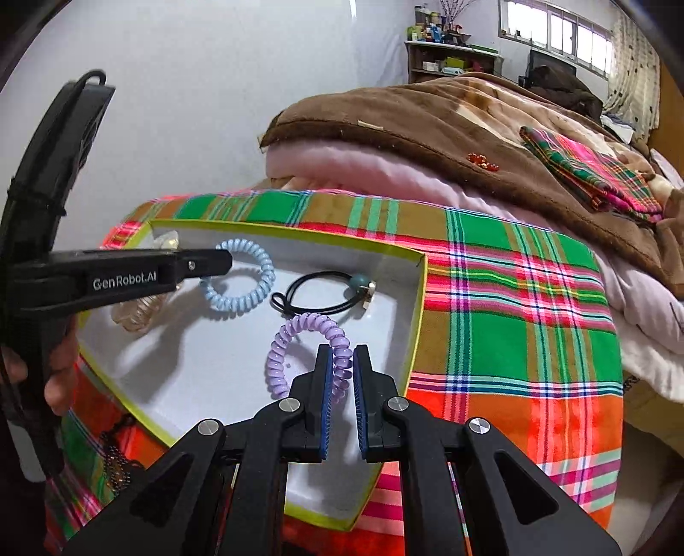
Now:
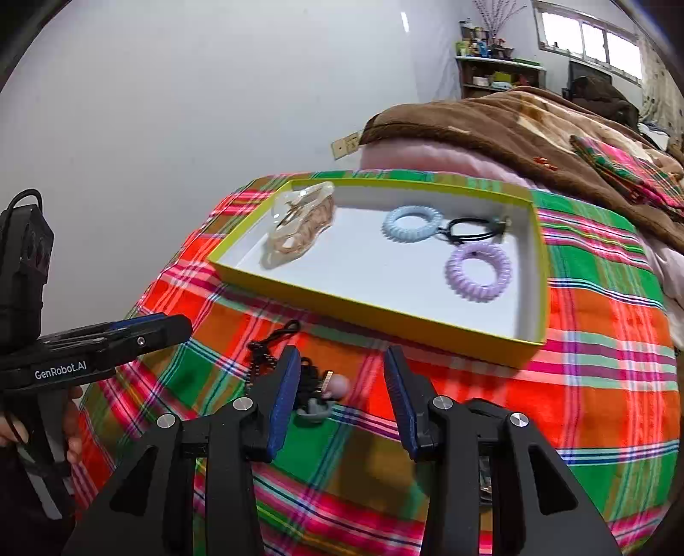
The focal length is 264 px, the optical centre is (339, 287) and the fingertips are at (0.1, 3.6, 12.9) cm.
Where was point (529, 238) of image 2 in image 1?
[414, 304]
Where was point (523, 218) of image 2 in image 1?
[411, 273]
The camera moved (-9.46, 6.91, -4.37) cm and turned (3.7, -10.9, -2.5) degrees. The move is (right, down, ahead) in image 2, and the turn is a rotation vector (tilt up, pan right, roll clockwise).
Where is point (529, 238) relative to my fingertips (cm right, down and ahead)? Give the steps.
Match in image 1: (414, 304)
Lens distortion: too large to triangulate
Depth by eye ≈ 18.2 cm
Right of the camera ≈ 16.4 cm
Down from the camera ≈ -4.3 cm
Offset = (right, down, depth) - fingertips = (16.4, -4.3, 18.2) - (0.1, 3.6, 12.9) = (16.3, -7.9, 5.3) cm
Is that point where the fingertips would close? no
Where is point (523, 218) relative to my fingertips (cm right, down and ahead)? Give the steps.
Match in image 1: (411, 273)
Lens distortion: too large to triangulate
Depth by eye ≈ 19.2 cm
Right of the camera ≈ 16.8 cm
Down from the camera ≈ -6.3 cm
Offset = (right, down, depth) - fingertips = (16.8, -6.3, 19.2) - (0.1, 3.6, 12.9) = (16.7, -9.9, 6.3) cm
Is that point where the fingertips would close? no
